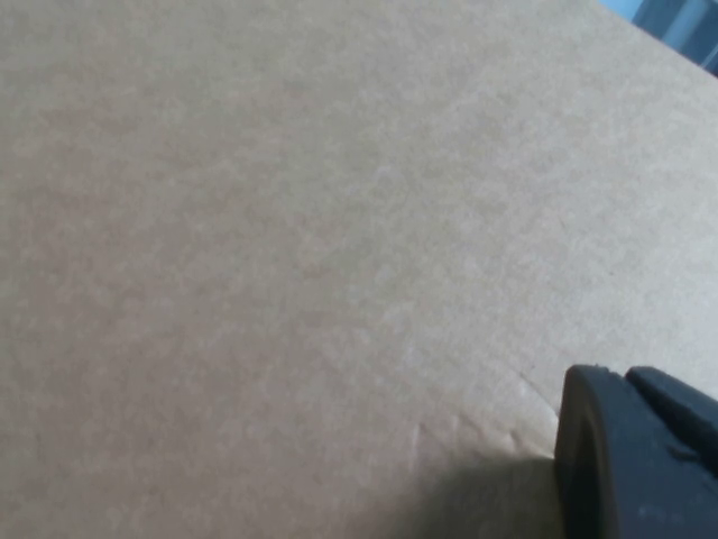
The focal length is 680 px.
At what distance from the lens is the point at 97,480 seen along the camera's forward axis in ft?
0.432

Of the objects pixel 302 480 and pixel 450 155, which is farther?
pixel 450 155

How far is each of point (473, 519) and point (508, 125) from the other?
13.4 centimetres

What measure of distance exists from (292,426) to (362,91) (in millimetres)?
120

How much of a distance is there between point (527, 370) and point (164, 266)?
92 millimetres

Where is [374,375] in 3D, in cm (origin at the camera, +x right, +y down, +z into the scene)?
(0.5, 2.3, 15.8)

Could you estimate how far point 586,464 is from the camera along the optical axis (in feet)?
0.328

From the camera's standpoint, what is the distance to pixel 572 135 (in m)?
0.230

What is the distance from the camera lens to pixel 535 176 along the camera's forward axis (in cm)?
21.3

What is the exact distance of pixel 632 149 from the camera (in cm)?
23.2

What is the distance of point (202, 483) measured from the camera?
135 mm

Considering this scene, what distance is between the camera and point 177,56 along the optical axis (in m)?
0.211

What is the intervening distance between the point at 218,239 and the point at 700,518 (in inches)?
5.02

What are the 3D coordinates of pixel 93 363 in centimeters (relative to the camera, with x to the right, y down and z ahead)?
(-5.5, 1.8, 14.6)

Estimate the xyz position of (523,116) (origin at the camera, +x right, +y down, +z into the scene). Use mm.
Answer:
(58, -55, 230)

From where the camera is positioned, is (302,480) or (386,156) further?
(386,156)

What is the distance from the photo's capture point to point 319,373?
15.5cm

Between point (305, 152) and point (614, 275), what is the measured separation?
95mm

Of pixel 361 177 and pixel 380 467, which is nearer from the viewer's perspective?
pixel 380 467

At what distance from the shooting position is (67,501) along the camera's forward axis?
0.128 metres
